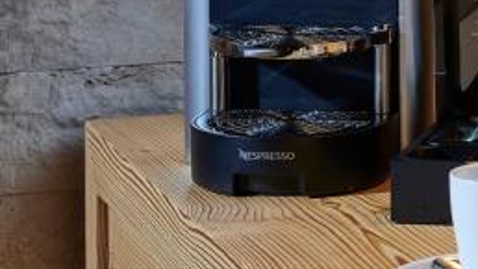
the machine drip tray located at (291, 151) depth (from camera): 1.84 m
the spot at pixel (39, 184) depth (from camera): 2.13 m
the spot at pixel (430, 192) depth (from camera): 1.77 m
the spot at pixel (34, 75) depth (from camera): 2.11 m
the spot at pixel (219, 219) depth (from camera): 1.78 m
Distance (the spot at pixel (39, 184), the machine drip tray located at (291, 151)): 0.37 m
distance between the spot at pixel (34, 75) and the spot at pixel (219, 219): 0.39 m
